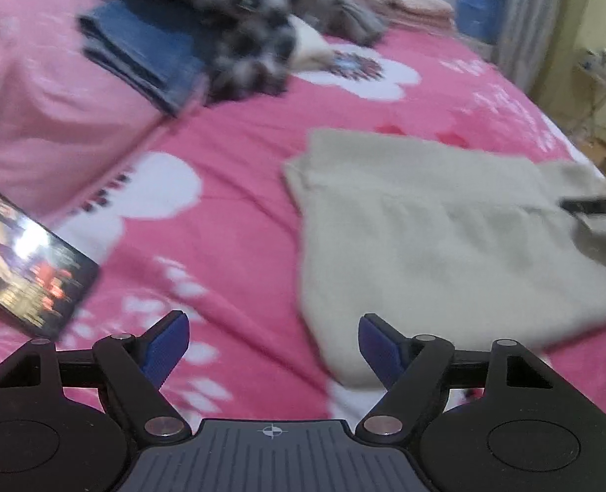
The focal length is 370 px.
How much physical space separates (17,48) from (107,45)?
0.329 feet

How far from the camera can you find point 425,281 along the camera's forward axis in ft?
0.899

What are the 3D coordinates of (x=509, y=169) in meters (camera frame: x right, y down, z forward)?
(0.240, -0.085, 0.372)

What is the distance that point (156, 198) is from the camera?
311mm

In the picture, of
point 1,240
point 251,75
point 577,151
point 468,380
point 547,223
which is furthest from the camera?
point 577,151

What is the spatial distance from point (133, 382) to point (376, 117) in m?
0.467

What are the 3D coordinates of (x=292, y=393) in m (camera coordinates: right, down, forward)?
(-0.005, 0.091, 0.215)

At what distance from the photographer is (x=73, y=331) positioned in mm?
218

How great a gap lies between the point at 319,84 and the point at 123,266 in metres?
0.395

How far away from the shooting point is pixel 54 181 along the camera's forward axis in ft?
0.873

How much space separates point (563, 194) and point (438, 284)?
255 millimetres

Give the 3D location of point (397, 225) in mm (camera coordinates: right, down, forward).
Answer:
(79, -17, 301)

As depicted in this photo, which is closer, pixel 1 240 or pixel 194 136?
pixel 1 240

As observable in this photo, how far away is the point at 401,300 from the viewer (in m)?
0.257

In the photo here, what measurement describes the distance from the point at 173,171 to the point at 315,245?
16.7 cm

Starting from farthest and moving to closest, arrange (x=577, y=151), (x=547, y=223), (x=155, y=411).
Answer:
(x=577, y=151)
(x=547, y=223)
(x=155, y=411)

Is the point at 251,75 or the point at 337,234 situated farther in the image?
the point at 251,75

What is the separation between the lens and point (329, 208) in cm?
30.0

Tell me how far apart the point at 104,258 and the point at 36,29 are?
0.787ft

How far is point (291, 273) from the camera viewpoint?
0.909 feet

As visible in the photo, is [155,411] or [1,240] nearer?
[155,411]

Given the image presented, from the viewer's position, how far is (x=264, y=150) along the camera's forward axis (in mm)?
374

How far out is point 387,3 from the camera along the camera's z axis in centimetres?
78.7
